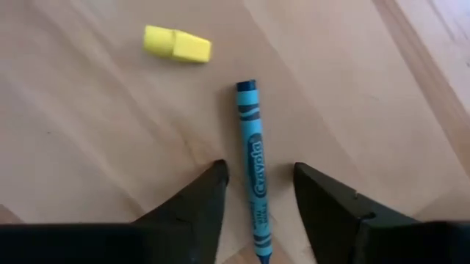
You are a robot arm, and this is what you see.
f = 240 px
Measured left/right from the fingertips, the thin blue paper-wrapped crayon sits 0.5 centimetres left.
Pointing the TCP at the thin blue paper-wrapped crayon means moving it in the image up.
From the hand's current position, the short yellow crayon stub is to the left.
